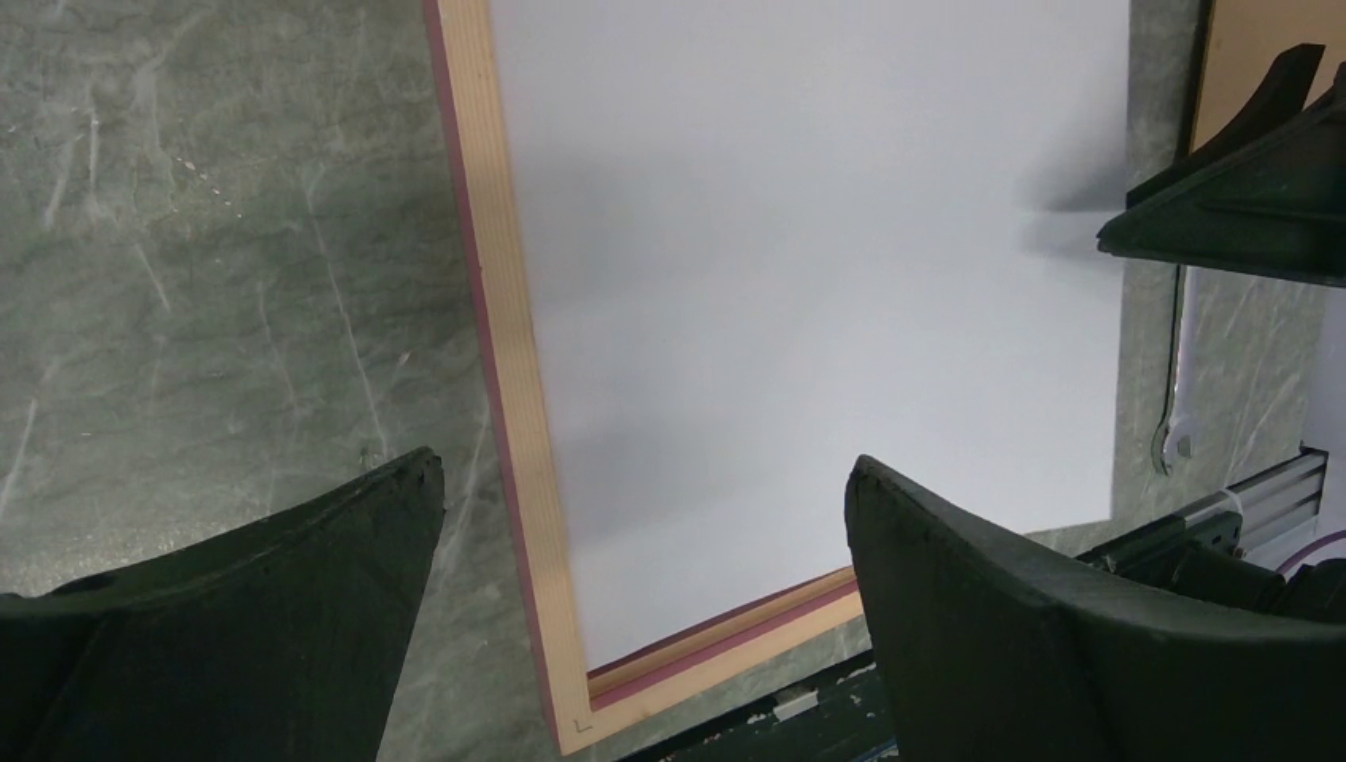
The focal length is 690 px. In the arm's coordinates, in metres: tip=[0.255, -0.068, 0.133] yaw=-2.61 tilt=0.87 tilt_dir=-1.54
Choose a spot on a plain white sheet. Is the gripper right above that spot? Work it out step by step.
Plain white sheet: pixel (819, 175)
Spot straight below the gripper: (505, 394)
Gap right in the picture ≈ 0.152 m
Gap up in the picture ≈ 0.088 m
Picture right, in the arm's axes = (cos(yaw), sin(yaw)) = (cos(-2.61), sin(-2.61)) = (-0.862, -0.507)
Picture up, in the arm's axes = (-sin(yaw), cos(yaw)) = (0.507, -0.862)
Move = gap right × picture right + gap up × picture up = 0.152 × (-0.862, -0.507) + 0.088 × (0.507, -0.862) = (-0.086, -0.153) m
Goal = tip + move = (0.255, -0.068) + (-0.086, -0.153) = (0.169, -0.221) m
Length of the move = √((-0.086)² + (-0.153)²) = 0.176 m
Lined up (within 0.02 m)? 0.176 ≥ 0.02, so no
